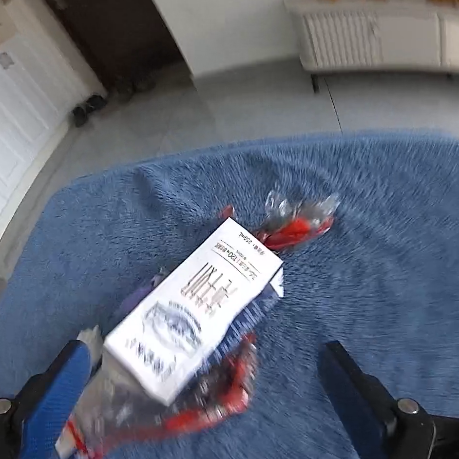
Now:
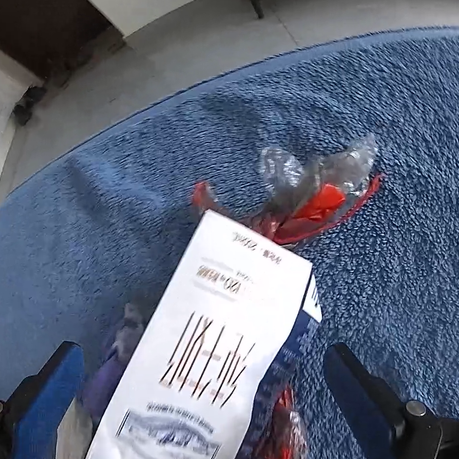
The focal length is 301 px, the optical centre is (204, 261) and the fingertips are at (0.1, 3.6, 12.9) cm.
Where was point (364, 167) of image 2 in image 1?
[325, 212]
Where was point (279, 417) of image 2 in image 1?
[242, 344]
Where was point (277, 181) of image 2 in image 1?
[273, 212]
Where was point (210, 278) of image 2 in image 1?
[221, 249]
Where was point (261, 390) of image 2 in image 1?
[234, 321]
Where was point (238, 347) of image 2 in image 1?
[227, 286]
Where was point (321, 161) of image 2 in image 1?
[300, 204]
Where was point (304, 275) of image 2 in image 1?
[276, 265]
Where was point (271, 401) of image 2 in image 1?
[239, 333]
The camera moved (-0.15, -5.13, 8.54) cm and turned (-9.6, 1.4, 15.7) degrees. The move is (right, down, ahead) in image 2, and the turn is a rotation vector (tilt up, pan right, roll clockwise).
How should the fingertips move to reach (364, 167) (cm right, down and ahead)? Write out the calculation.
Match in image 1: (325, 212)
Lens distortion: too large to triangulate
Depth ≈ 11.7 cm
Right of the camera ≈ 7.2 cm
Down from the camera ≈ -4.2 cm
From the fingertips = (right, down, depth) − fingertips = (7.2, -4.2, 11.7) − (0.1, 3.6, 12.9) = (7.1, -7.8, -1.2) cm
Between the fingers? no
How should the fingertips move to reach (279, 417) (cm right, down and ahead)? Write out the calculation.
Match in image 1: (242, 344)
Lens distortion: too large to triangulate
Depth ≈ 11.2 cm
Right of the camera ≈ 3.2 cm
Down from the camera ≈ 6.6 cm
From the fingertips = (right, down, depth) − fingertips = (3.2, 6.6, 11.2) − (0.1, 3.6, 12.9) = (3.1, 3.0, -1.7) cm
Between the fingers? no
